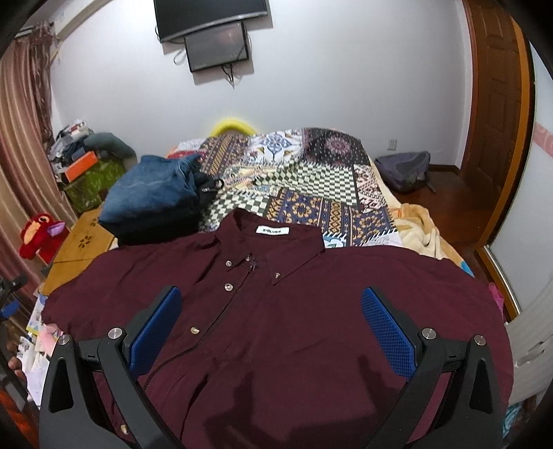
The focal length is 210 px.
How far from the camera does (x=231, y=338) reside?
25.2cm

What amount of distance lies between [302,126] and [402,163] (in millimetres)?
789

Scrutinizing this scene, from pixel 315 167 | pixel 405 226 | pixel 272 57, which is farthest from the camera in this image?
pixel 272 57

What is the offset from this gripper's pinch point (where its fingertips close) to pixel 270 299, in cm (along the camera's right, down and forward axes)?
(0.1, 6.9, 17.6)

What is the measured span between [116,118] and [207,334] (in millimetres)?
1896

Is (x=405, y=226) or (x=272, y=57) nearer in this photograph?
(x=405, y=226)

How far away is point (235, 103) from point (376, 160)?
1124 mm

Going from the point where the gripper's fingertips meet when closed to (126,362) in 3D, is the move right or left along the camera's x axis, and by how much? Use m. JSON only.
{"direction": "left", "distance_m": 0.052}

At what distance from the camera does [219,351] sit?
0.232 m

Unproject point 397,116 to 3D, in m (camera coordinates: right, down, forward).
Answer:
(1.027, -0.900, 1.294)

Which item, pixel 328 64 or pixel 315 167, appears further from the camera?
pixel 328 64

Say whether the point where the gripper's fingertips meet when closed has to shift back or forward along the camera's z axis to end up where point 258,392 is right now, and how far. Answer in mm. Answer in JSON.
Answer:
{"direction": "forward", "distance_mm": 28}

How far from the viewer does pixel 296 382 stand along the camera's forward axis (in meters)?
0.167

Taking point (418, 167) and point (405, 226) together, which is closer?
point (405, 226)

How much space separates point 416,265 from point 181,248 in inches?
16.44

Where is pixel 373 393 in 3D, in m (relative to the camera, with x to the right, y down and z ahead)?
(0.094, 0.149, 0.132)

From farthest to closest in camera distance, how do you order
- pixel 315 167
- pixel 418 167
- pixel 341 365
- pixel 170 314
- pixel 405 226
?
pixel 418 167, pixel 315 167, pixel 405 226, pixel 341 365, pixel 170 314

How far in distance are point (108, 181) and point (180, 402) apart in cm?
178.1

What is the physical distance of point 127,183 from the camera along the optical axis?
17.51 inches

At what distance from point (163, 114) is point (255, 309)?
1632mm

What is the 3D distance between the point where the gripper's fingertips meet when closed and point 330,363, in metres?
0.129

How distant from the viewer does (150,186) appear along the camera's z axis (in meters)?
0.408

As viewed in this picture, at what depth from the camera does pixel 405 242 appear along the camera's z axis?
310 millimetres

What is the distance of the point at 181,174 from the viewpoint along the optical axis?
1.292 ft

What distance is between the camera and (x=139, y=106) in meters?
1.237

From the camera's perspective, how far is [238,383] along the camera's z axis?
0.166m

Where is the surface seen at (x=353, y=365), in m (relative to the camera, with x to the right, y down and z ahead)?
(0.083, 0.135, 0.167)
